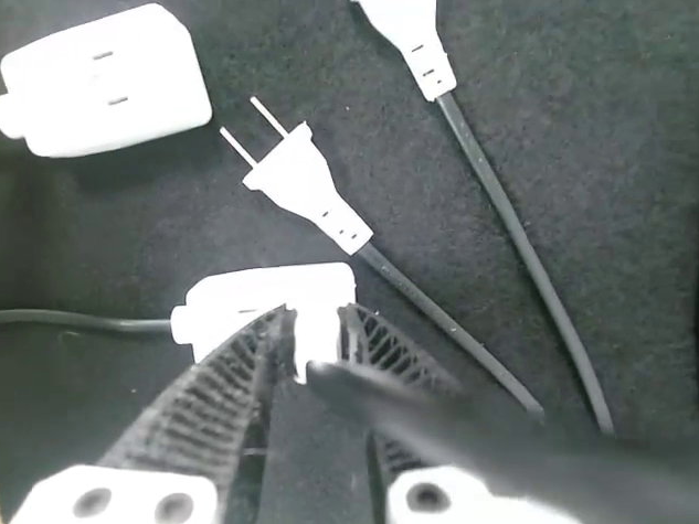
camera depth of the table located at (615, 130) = 146 mm
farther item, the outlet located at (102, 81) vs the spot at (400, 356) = the outlet located at (102, 81)
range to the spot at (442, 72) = 143 mm
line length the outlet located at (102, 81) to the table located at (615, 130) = 143 mm
